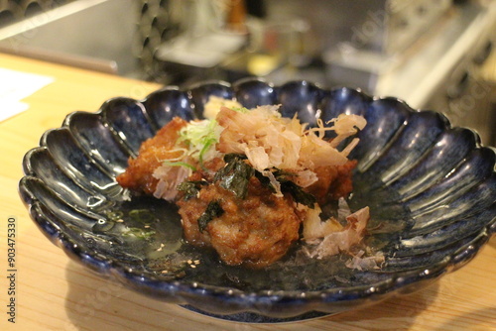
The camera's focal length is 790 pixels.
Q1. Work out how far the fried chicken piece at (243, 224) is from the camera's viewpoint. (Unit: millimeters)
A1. 335 mm

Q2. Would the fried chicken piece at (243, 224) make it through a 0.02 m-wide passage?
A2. no

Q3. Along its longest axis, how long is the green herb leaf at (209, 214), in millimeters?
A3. 15 mm

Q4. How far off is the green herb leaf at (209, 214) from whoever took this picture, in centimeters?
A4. 33.7 cm

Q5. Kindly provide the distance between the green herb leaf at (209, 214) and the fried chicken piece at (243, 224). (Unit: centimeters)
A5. 1.5 cm

